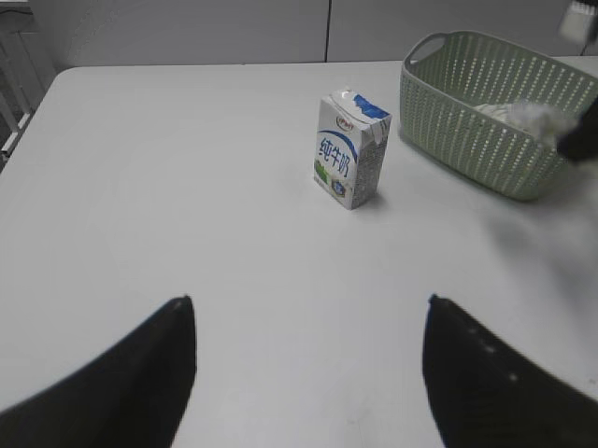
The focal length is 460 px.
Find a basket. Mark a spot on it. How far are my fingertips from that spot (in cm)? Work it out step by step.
Where the fingertips would meet: at (310, 334), depth ≈ 12.0 cm
Basket: at (467, 121), depth ≈ 47.8 cm
Forward = object depth - fingertip depth = 47.8 - 12.0 = 35.8 cm
Right of the fingertips ≈ 17.0 cm
Down from the fingertips ≈ -12.5 cm
Total distance = √(forward² + right² + down²) = √(35.8² + 17.0² + (-12.5)²) = 41.6 cm
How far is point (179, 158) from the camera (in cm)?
54.2
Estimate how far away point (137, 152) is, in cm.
54.6
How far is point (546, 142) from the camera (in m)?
0.422
